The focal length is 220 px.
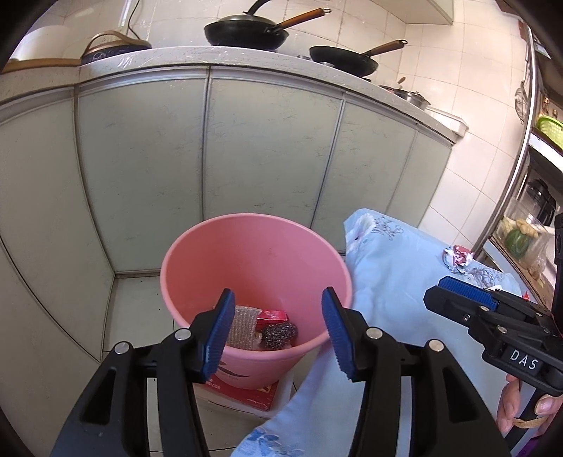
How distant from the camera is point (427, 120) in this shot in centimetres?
65.6

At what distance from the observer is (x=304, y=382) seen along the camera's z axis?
166mm

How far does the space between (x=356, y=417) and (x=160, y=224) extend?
687 millimetres

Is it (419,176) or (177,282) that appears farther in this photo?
(419,176)

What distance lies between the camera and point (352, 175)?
74.2cm

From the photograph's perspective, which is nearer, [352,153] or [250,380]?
[250,380]

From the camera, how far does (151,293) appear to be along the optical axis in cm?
68.2

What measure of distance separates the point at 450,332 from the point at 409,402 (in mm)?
137

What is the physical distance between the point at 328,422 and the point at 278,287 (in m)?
0.28

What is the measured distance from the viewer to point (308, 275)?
1.102 feet

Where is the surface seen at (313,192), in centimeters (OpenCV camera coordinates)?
(11.7, -15.9, 73.7)

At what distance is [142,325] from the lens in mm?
581

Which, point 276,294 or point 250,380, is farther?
point 276,294

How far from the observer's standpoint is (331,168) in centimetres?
69.5

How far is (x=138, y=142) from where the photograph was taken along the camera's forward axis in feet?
1.45

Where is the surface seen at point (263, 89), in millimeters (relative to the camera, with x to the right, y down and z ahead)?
(-43, -389, 470)

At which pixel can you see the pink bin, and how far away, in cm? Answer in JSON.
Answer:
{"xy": [197, 246], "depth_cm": 29.0}

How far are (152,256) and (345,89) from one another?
84.3 cm
